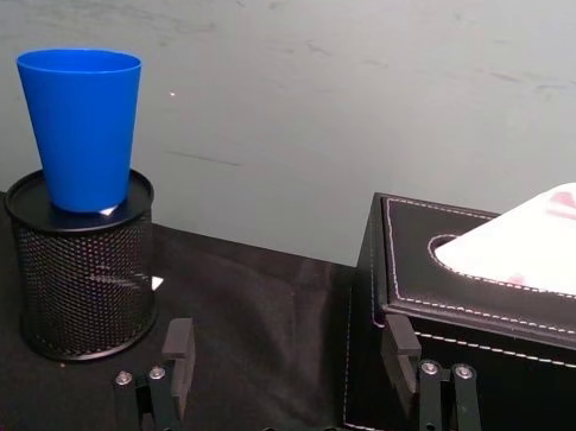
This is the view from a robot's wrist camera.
Determine the length of the blue cup. (Unit: millimeters) A rough figure will do. Answer in a sentence.
At its longest, the blue cup measures roughly 98 mm.
need width of the blue cup
(Unit: millimeters) A rough figure will do. Answer in a sentence.
The real-world width of the blue cup is close to 50 mm.
Depth to the blue cup, please. (Unit: millimeters) A rough figure will do. Answer in a sentence.
The blue cup has a depth from the camera of 225 mm.
